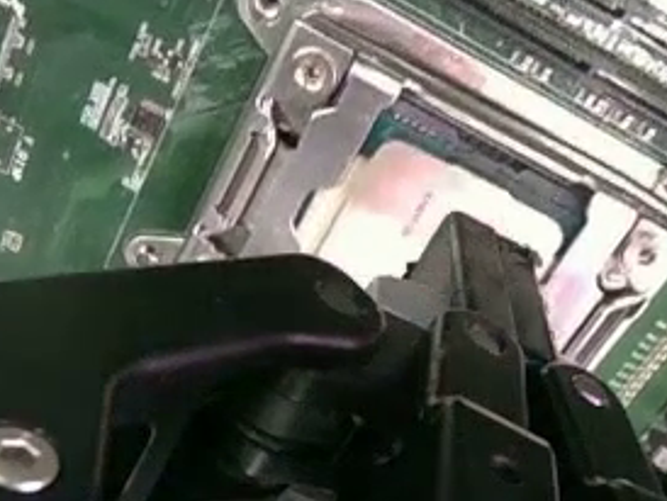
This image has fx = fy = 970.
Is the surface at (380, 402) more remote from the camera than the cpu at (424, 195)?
nope
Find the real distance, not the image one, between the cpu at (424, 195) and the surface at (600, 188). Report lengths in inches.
roughly 1.3 in
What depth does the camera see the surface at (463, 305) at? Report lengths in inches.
roughly 5.1 in
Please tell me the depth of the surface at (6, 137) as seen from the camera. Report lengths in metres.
roughly 0.190 m
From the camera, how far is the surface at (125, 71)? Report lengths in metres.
roughly 0.182 m
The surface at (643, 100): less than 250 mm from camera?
yep
